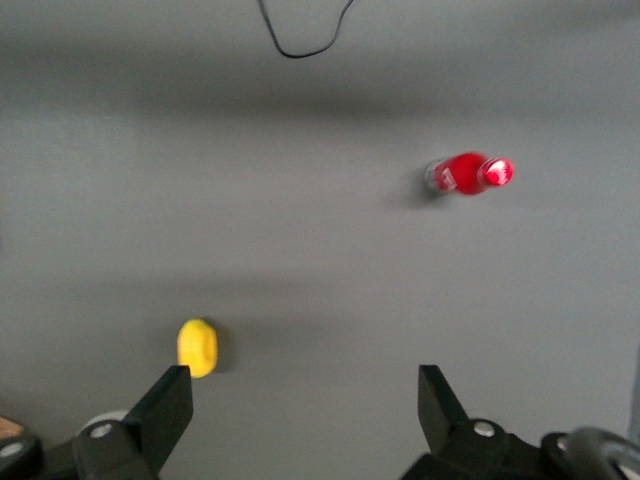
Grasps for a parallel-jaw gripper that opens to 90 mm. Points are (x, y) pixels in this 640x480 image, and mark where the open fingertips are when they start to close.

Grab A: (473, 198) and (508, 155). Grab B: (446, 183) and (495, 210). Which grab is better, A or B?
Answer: A

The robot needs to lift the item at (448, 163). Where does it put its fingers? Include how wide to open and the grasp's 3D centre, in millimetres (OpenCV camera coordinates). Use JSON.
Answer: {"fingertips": [[470, 203], [496, 142]], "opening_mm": 70, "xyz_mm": [171, -72, 413]}

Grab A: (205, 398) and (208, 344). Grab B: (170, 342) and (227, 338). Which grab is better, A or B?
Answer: B

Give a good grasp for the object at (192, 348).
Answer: [[176, 346], [222, 341]]

